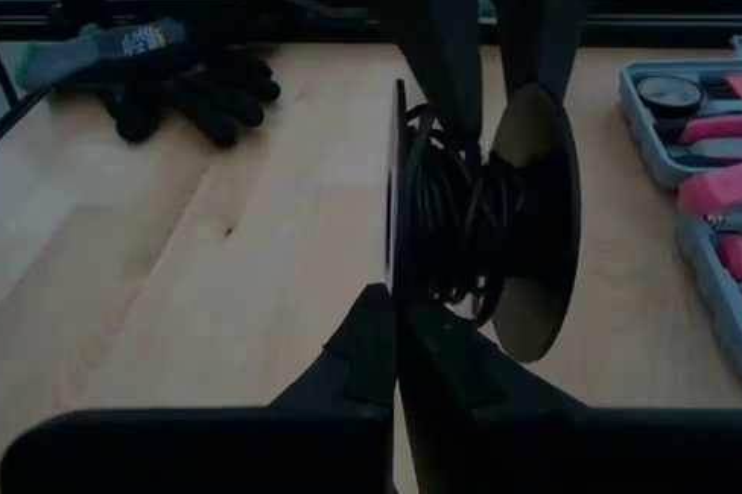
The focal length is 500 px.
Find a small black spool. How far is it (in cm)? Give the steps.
Position in the image: (487, 218)
Edges: (394, 221), (579, 223)
Apparent span = √((579 − 394)² + (223 − 221)²) = 185 px
Actual span ≈ 4.0 cm
Distance = focal length × actual span ÷ apparent span = 500 × 4.0 ÷ 185 = 10.8 cm
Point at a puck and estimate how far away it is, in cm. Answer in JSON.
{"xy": [672, 96], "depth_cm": 33.8}
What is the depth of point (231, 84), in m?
0.405
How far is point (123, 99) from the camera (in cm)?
40.6
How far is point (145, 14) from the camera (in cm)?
51.2
